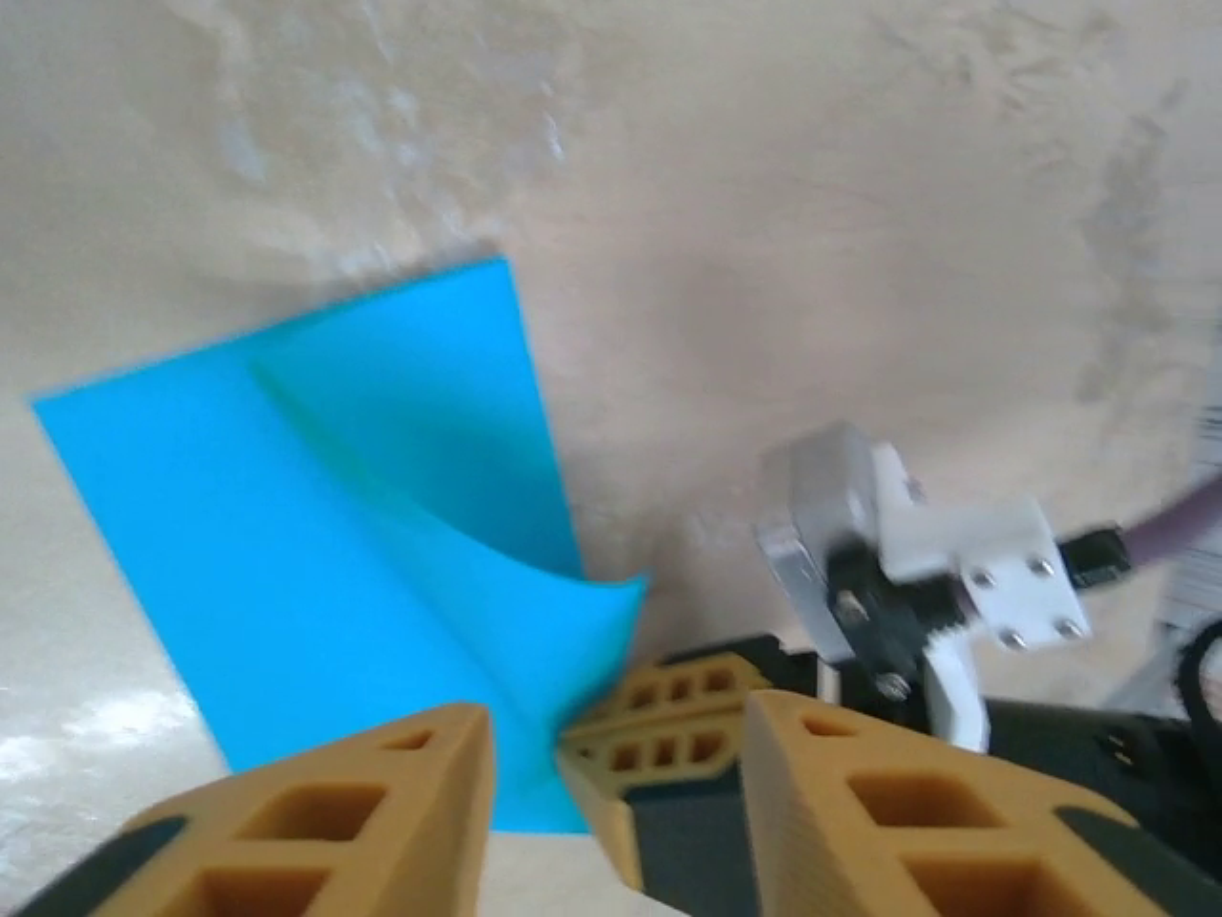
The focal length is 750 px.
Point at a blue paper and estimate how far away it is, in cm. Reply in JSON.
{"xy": [325, 495], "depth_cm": 16.2}
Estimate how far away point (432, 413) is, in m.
0.172
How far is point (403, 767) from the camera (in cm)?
7.3
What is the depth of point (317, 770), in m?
0.073
